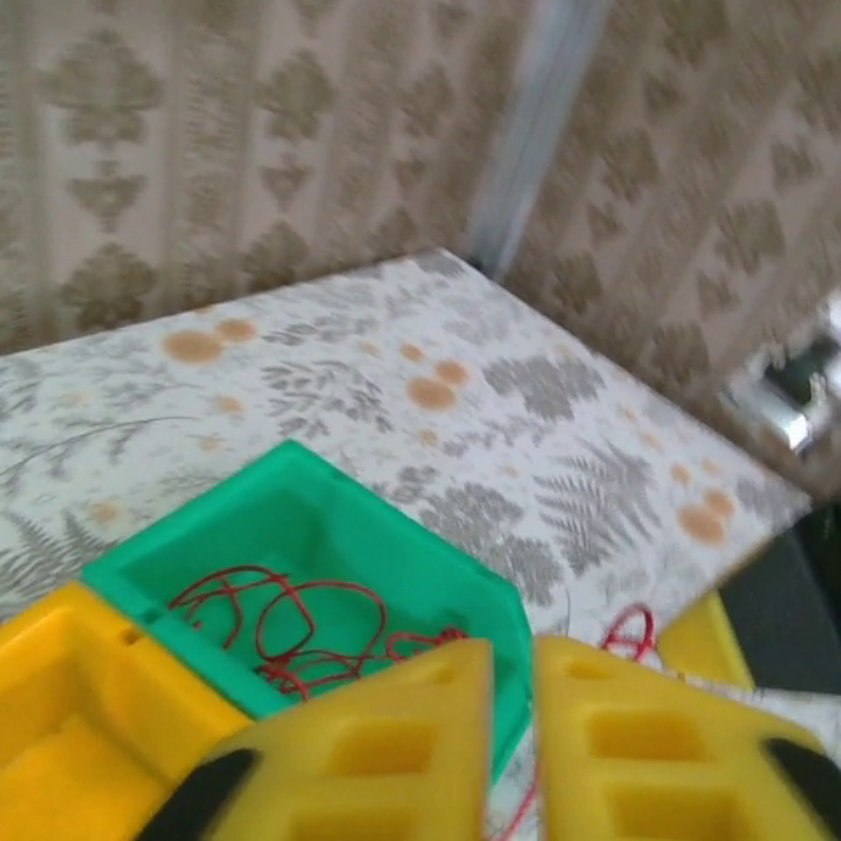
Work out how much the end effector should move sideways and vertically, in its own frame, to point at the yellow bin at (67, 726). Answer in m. left: 0.183 meters, down: 0.168 meters
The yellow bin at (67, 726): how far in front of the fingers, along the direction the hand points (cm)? 13.0 centimeters
